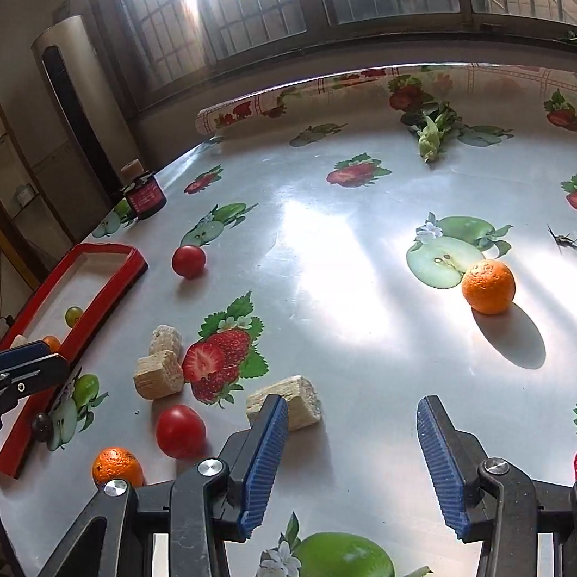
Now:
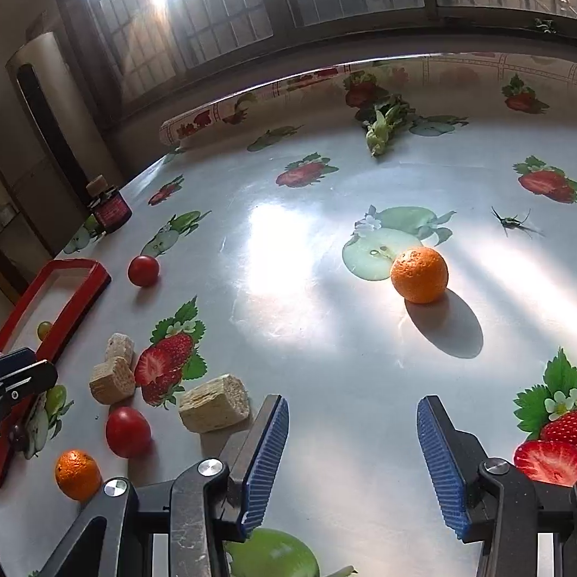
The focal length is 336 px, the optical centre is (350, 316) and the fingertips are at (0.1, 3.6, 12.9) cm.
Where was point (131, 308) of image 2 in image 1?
[174, 299]
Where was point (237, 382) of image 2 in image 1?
[307, 383]
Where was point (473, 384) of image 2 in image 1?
[538, 393]
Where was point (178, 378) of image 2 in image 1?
[234, 376]
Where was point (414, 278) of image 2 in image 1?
[487, 290]
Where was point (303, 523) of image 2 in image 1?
[379, 527]
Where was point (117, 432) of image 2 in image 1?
[170, 431]
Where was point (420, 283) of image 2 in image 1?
[492, 295]
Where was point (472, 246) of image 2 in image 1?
[530, 261]
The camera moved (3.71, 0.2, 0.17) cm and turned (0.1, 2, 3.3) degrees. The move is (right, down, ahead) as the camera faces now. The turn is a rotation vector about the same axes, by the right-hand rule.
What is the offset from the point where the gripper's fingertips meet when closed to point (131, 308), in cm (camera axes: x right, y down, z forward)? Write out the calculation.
In image 1: (174, 299)
Lens distortion: too large to triangulate
Estimated depth ≈ 27.8 cm
Right of the camera ≈ -21.4 cm
Down from the camera ≈ -0.9 cm
From the fingertips = (right, down, depth) − fingertips = (-21.4, -0.9, 27.8) − (0.1, 3.6, 12.9) = (-21.5, -4.5, 14.9) cm
Between the fingers? no
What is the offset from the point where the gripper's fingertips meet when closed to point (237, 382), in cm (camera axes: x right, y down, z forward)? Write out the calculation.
In image 1: (307, 383)
Lens distortion: too large to triangulate
Estimated depth ≈ 18.6 cm
Right of the camera ≈ -6.6 cm
Down from the camera ≈ 3.8 cm
From the fingertips = (right, down, depth) − fingertips = (-6.6, 3.8, 18.6) − (0.1, 3.6, 12.9) = (-6.7, 0.2, 5.7) cm
Between the fingers? no
